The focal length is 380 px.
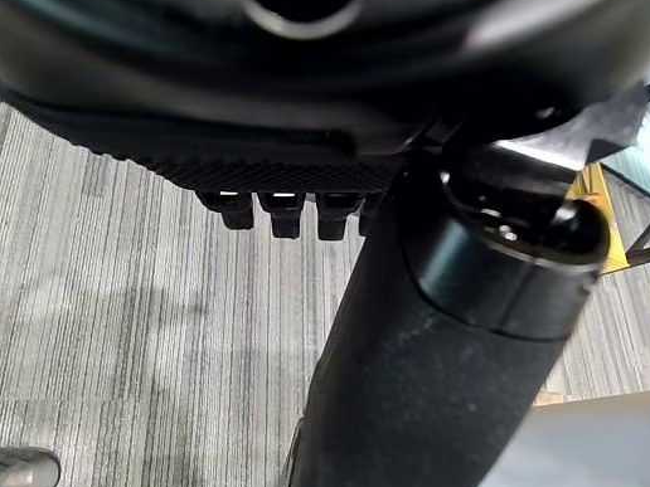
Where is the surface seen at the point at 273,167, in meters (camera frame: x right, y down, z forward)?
(-0.011, -0.016, 0.081)

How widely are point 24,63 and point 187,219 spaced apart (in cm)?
60.8

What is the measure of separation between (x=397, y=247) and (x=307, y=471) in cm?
6.3

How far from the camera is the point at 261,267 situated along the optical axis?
2.185ft

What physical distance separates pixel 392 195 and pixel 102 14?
0.049 metres

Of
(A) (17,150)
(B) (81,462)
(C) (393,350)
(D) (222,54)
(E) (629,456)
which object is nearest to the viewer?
(D) (222,54)

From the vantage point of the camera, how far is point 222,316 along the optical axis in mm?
603

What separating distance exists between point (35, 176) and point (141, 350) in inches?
11.34

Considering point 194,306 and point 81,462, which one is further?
point 194,306

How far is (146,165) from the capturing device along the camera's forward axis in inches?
3.02

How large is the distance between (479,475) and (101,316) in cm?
56.3

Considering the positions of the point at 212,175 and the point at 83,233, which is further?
the point at 83,233

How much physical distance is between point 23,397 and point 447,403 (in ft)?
1.885

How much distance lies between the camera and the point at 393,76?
4.8cm

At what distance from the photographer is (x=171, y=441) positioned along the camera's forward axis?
0.517 meters

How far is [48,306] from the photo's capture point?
0.499m

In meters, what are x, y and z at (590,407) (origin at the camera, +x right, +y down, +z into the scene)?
(0.226, 0.140, 0.326)

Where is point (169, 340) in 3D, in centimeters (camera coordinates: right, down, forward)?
(-22.9, 14.3, 55.4)

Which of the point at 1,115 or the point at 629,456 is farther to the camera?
the point at 1,115

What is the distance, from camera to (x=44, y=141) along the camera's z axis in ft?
1.840

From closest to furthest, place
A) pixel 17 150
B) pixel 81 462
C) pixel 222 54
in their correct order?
pixel 222 54 < pixel 81 462 < pixel 17 150

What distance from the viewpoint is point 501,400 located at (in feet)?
0.222

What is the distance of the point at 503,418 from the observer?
0.069 metres
